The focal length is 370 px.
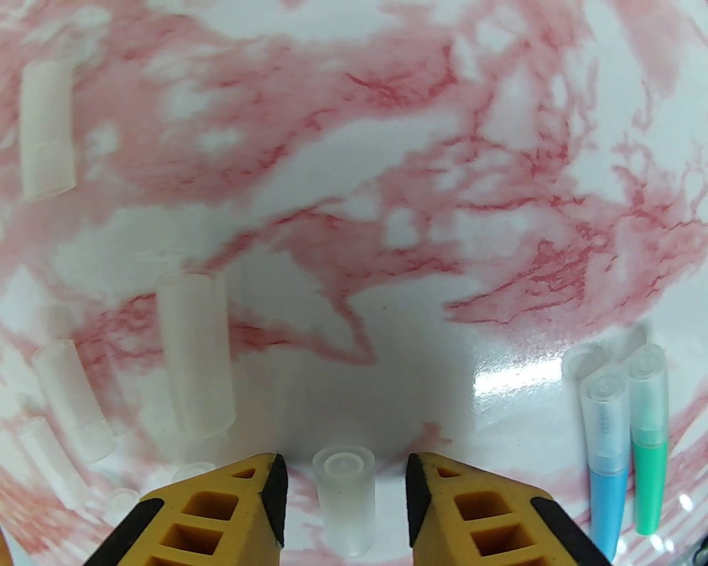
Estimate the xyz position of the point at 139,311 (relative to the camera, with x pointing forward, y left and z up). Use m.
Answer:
(0.081, 0.050, -0.006)

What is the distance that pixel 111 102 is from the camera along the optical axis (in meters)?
0.067

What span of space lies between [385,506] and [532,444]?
0.047m

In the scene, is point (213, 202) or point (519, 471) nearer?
point (213, 202)

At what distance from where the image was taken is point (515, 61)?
0.210ft

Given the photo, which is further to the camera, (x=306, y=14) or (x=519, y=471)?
(x=519, y=471)

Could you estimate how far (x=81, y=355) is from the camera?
0.281 feet

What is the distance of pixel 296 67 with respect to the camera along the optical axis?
6.6 centimetres

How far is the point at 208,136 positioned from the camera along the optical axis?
70mm

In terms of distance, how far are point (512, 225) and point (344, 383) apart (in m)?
0.052

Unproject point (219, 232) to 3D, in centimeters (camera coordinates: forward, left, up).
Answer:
(7.6, 2.6, 1.1)

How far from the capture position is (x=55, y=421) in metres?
0.094

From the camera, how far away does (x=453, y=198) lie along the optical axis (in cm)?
7.3

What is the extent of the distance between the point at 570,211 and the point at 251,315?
0.252 feet

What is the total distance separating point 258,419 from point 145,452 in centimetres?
4.4

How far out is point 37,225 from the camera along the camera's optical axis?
2.96 inches

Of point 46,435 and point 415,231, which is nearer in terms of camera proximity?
point 415,231

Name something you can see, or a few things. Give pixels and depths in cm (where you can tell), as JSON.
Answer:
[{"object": "blue felt-tip pen", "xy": [605, 498], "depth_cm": 8.7}, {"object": "green felt-tip pen", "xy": [649, 487]}]
